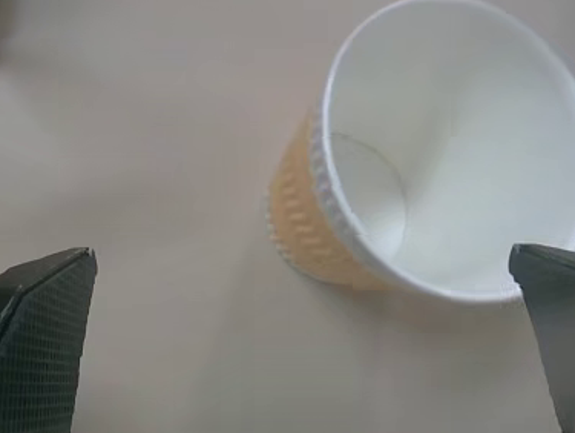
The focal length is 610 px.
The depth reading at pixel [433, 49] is 0.173 m.
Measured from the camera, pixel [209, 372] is 0.204 m away.
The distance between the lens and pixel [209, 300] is 0.209 m.
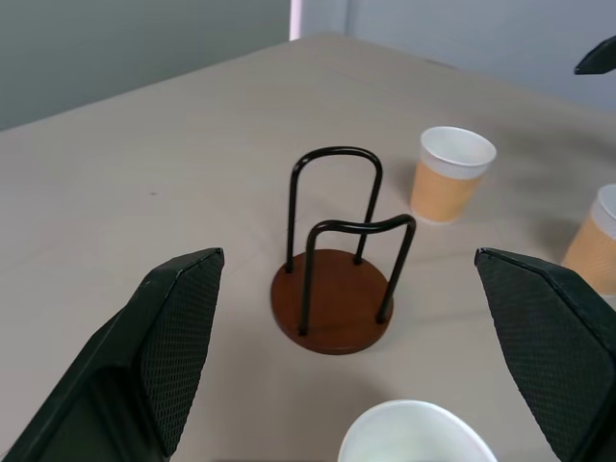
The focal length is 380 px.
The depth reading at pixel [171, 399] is 0.069 m.
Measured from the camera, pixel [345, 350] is 0.291 m away.
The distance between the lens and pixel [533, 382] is 0.078 m.
